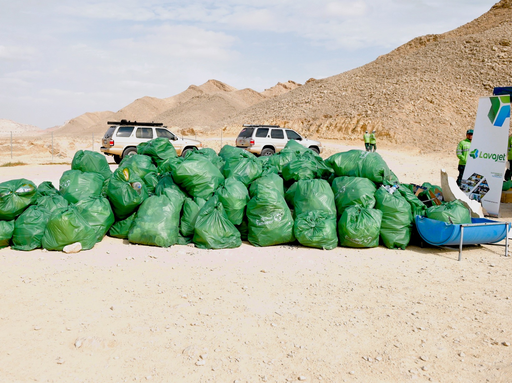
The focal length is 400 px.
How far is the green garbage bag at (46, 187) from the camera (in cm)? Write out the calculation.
Opposite edges: (37, 192), (58, 190)
Actual size ≈ 28.6 cm
Size in the image = sqrt((58 - 37)^2 + (192 - 190)^2) = 21 px
Depth = focal length * actual size / size in the image = 400 * 28.6 / 21 = 544.8 cm
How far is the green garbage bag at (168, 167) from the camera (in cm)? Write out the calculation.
Opposite edges: (158, 172), (181, 157)
Actual size ≈ 41.4 cm
Size in the image = sqrt((181 - 158)^2 + (172 - 157)^2) = 27 px
Depth = focal length * actual size / size in the image = 400 * 41.4 / 27 = 613.3 cm
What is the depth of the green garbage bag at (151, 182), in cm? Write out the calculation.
Opposite edges: (145, 174), (154, 193)
Actual size ≈ 32.4 cm
Size in the image = sqrt((154 - 145)^2 + (193 - 174)^2) = 21 px
Depth = focal length * actual size / size in the image = 400 * 32.4 / 21 = 617.1 cm
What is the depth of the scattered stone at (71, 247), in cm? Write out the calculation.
Opposite edges: (62, 250), (81, 245)
Actual size ≈ 23.6 cm
Size in the image = sqrt((81 - 62)^2 + (250 - 245)^2) = 20 px
Depth = focal length * actual size / size in the image = 400 * 23.6 / 20 = 472.0 cm
